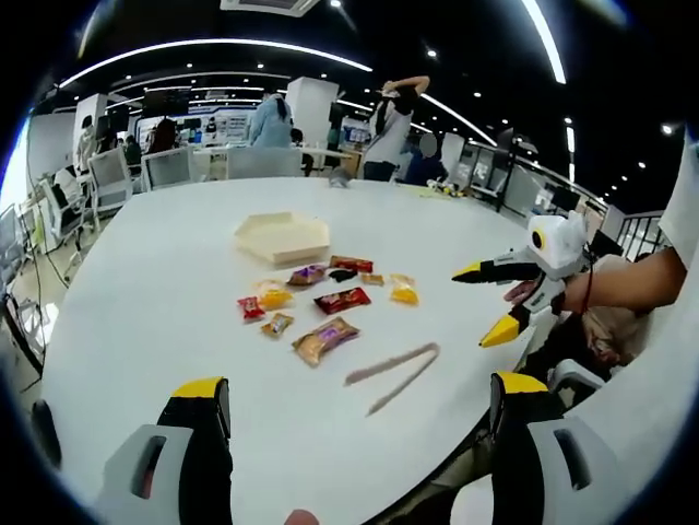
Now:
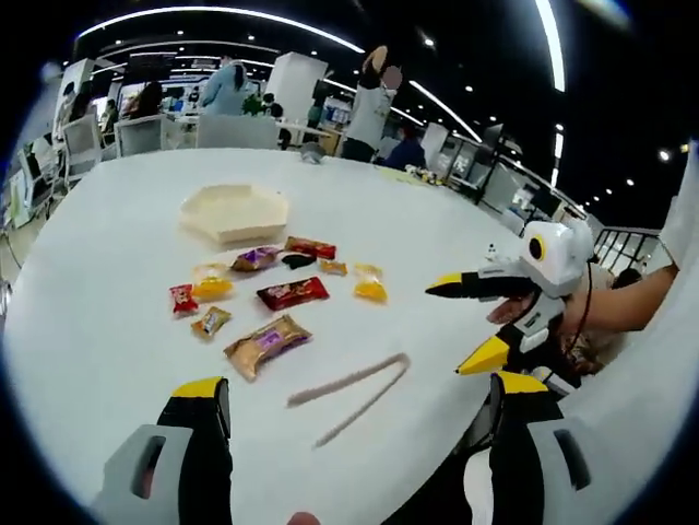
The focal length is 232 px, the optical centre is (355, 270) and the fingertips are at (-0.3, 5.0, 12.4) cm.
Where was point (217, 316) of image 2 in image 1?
[283, 319]
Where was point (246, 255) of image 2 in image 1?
[300, 272]
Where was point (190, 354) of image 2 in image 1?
[261, 349]
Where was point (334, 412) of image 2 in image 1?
[381, 388]
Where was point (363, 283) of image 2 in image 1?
[398, 290]
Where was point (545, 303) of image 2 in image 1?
[548, 285]
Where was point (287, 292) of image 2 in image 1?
[337, 299]
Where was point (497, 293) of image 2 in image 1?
[511, 277]
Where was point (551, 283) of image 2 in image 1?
[551, 267]
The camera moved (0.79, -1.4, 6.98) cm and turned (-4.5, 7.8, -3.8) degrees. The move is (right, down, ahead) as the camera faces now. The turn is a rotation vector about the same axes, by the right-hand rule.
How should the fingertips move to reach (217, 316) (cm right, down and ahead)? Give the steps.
In image 1: (283, 319)
Lens distortion: too large to triangulate
Estimated depth: about 21.2 cm
Right of the camera: about -14.6 cm
Down from the camera: about 4.9 cm
Offset = (right, down, depth) - fingertips = (-14.6, 4.9, 21.2) - (-0.3, 5.0, 12.4) = (-14.3, -0.1, 8.8) cm
Between the fingers? no
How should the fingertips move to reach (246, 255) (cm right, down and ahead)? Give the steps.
In image 1: (300, 272)
Lens distortion: too large to triangulate
Estimated depth: about 28.2 cm
Right of the camera: about -14.4 cm
Down from the camera: about -2.0 cm
Offset = (right, down, depth) - fingertips = (-14.4, -2.0, 28.2) - (-0.3, 5.0, 12.4) = (-14.1, -7.0, 15.8) cm
Between the fingers? no
